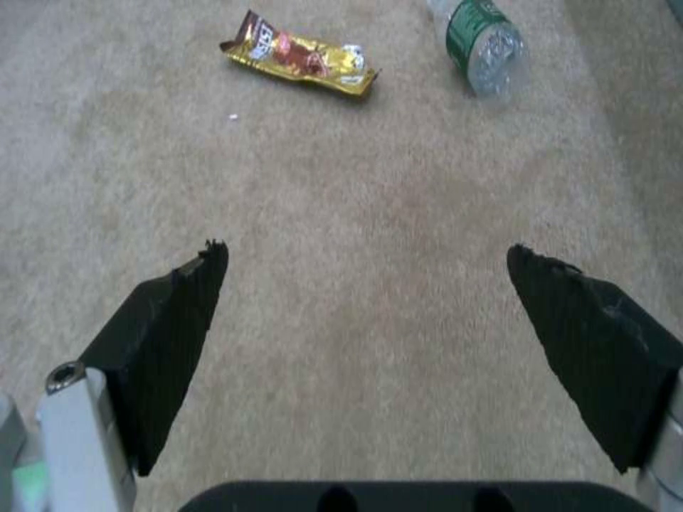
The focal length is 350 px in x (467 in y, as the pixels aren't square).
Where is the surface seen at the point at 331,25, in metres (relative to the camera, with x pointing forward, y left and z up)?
(0.478, 0.015, 0.239)

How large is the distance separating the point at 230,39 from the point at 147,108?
13.5 cm

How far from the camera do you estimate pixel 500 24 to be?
34.1 cm

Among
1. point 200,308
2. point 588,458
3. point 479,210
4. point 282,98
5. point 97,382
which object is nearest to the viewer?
point 97,382

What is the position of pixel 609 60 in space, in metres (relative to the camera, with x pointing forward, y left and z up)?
(0.406, -0.315, 0.173)

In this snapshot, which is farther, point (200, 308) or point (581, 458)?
point (581, 458)

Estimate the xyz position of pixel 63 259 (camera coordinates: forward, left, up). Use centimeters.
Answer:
(33.3, 27.0, -0.2)

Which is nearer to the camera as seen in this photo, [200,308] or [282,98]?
[200,308]

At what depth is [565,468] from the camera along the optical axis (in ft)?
0.743

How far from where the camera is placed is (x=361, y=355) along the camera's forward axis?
10.59 inches

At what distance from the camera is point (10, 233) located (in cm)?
35.1

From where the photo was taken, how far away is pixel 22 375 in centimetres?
28.2

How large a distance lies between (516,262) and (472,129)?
11.23 inches

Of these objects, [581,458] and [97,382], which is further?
[581,458]

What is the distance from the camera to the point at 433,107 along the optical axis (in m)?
0.390

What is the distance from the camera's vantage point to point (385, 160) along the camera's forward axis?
1.176 ft

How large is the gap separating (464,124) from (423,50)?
0.375 ft

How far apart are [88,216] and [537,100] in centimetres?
49.1

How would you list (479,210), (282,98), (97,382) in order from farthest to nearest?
(282,98) → (479,210) → (97,382)

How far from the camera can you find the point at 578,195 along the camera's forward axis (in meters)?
0.323

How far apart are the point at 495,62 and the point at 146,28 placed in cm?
48.6

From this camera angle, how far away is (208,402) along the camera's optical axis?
26.1 centimetres

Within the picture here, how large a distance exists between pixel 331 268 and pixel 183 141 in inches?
8.67
